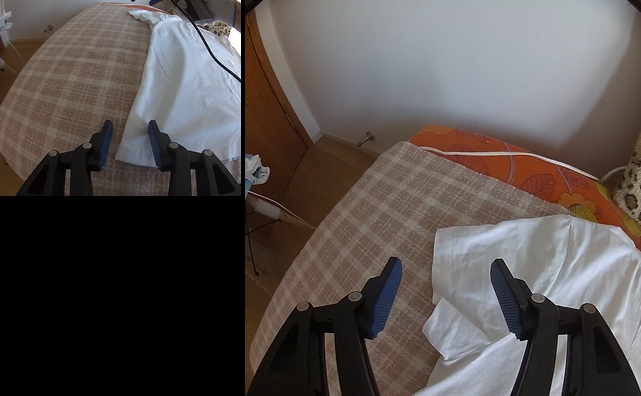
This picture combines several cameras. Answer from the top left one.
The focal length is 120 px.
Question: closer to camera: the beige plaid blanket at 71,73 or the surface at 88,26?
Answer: beige plaid blanket at 71,73

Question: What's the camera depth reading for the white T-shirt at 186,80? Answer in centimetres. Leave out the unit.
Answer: 16.0

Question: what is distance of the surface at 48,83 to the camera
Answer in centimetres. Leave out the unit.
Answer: 14.5

